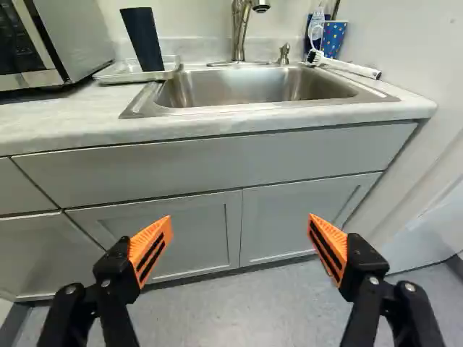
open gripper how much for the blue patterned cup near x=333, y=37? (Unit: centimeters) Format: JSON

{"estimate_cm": 7.9}

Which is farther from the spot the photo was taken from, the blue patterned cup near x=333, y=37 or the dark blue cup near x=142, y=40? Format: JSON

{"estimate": "blue patterned cup"}

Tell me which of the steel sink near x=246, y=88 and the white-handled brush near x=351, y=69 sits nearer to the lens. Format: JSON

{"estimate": "white-handled brush"}

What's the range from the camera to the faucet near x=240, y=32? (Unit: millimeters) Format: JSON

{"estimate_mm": 624}

